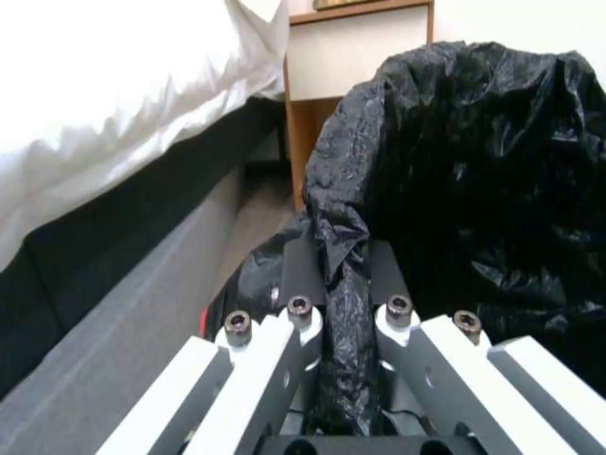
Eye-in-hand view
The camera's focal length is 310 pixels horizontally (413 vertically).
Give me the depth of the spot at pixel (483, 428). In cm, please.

6.3 cm

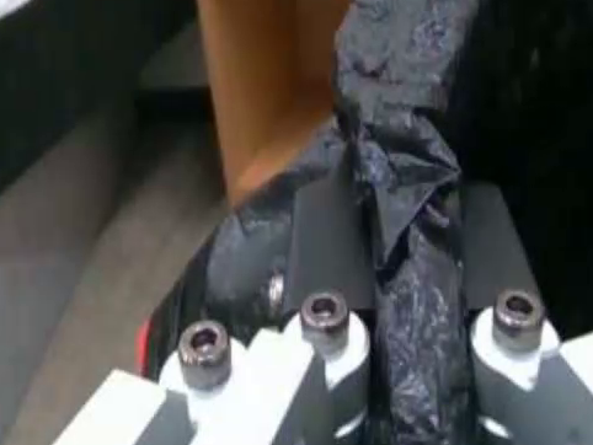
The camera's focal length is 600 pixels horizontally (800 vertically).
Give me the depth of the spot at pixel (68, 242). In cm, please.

74.7 cm

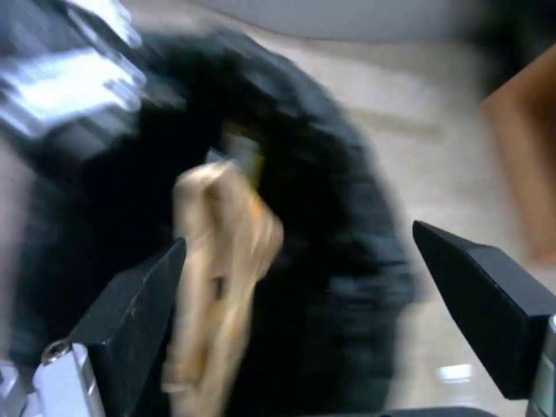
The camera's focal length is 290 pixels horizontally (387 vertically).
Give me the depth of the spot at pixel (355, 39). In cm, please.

76.6 cm

